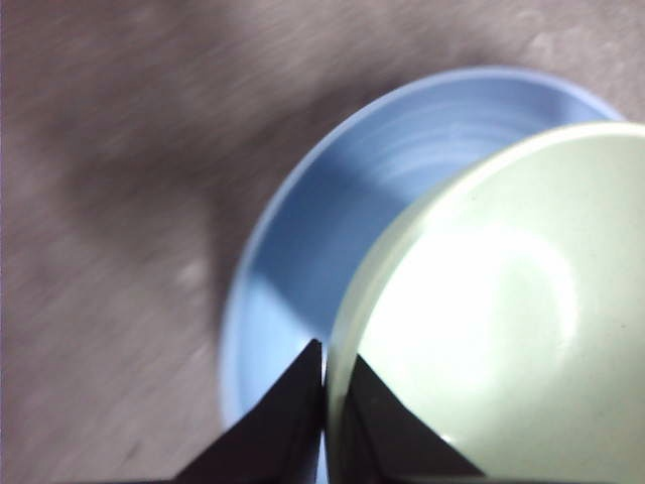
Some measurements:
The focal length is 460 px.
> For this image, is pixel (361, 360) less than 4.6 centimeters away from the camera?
no
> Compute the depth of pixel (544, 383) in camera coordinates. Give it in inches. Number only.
6.7
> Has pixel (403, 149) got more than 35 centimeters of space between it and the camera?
no
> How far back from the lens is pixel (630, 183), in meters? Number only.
0.137
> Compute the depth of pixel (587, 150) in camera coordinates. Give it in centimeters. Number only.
12.6
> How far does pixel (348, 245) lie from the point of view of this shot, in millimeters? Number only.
181
